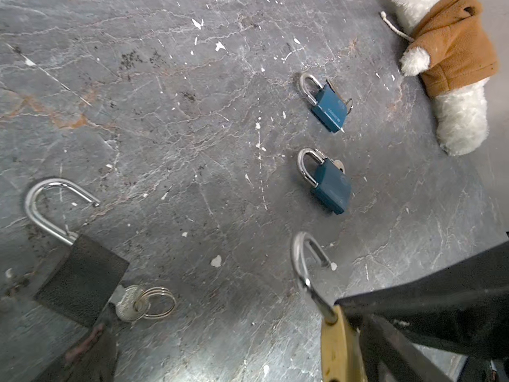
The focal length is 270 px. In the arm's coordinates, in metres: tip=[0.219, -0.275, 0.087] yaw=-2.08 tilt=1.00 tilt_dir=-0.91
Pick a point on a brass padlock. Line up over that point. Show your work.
Brass padlock: at (344, 366)
Going straight down, the gripper lands at: (170, 331)
Error right in the image ≈ 0.040 m
Error up in the image ≈ -0.008 m
Image right, in the arm's axes = (cos(yaw), sin(yaw)) = (cos(-2.08), sin(-2.08)) = (-0.487, -0.873)
Image up, in the arm's axes = (-sin(yaw), cos(yaw)) = (0.873, -0.487)
Move = error right · image right + error up · image up = 0.040 · (-0.487, -0.873) + (-0.008) · (0.873, -0.487) = (-0.026, -0.031) m
New position = tip + move = (0.219, -0.275) + (-0.026, -0.031) = (0.193, -0.306) m
Distance to move = √((-0.026)² + (-0.031)²) = 0.040 m
Lined up already (within 0.02 m)? 0.040 ≥ 0.02, so no
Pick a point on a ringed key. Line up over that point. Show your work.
Ringed key: at (129, 307)
Going straight down, the gripper lands at: (170, 331)
Error right in the image ≈ -0.025 m
Error up in the image ≈ 0.011 m
Image right, in the arm's axes = (cos(yaw), sin(yaw)) = (cos(-2.08), sin(-2.08)) = (-0.487, -0.873)
Image up, in the arm's axes = (-sin(yaw), cos(yaw)) = (0.873, -0.487)
Move = error right · image right + error up · image up = -0.025 · (-0.487, -0.873) + 0.011 · (0.873, -0.487) = (0.022, 0.016) m
New position = tip + move = (0.219, -0.275) + (0.022, 0.016) = (0.241, -0.259) m
Distance to move = √(0.022² + 0.016²) = 0.027 m
Lined up already (within 0.02 m)? 0.027 ≥ 0.02, so no
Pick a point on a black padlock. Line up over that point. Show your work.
Black padlock: at (83, 278)
Going straight down, the gripper lands at: (170, 331)
Error right in the image ≈ -0.049 m
Error up in the image ≈ 0.023 m
Image right, in the arm's axes = (cos(yaw), sin(yaw)) = (cos(-2.08), sin(-2.08)) = (-0.487, -0.873)
Image up, in the arm's axes = (-sin(yaw), cos(yaw)) = (0.873, -0.487)
Move = error right · image right + error up · image up = -0.049 · (-0.487, -0.873) + 0.023 · (0.873, -0.487) = (0.044, 0.032) m
New position = tip + move = (0.219, -0.275) + (0.044, 0.032) = (0.263, -0.243) m
Distance to move = √(0.044² + 0.032²) = 0.054 m
Lined up already (within 0.02 m)? 0.054 ≥ 0.02, so no
